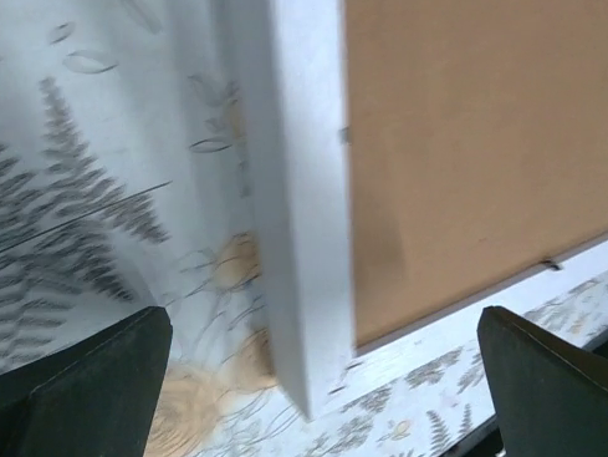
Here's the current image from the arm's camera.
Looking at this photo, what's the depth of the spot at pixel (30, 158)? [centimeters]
12.6
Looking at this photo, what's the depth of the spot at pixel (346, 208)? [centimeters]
14.7
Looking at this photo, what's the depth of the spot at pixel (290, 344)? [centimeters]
16.4
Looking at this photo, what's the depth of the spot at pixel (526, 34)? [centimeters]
16.9
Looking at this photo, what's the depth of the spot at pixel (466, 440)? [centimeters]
27.5
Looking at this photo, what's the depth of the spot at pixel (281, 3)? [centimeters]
12.0
